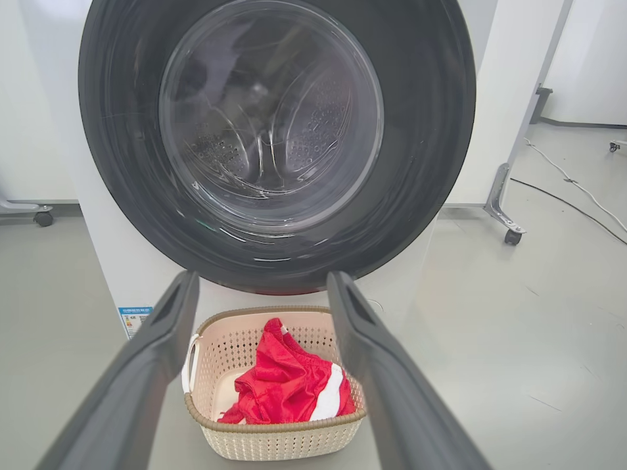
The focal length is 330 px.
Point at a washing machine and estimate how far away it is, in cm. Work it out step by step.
Location: (261, 114)
Edge pixels: (66, 162), (462, 162)
Size in pixels = 462 - 66 = 396 px
Actual size ≈ 52.5 cm
Distance = focal length · actual size / size in pixels = 330 · 52.5 / 396 = 43.8 cm
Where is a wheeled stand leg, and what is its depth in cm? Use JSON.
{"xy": [493, 204], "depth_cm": 115.9}
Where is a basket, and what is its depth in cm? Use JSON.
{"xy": [224, 342], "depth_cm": 59.5}
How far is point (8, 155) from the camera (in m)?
1.015
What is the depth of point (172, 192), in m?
0.481
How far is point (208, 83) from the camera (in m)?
0.446
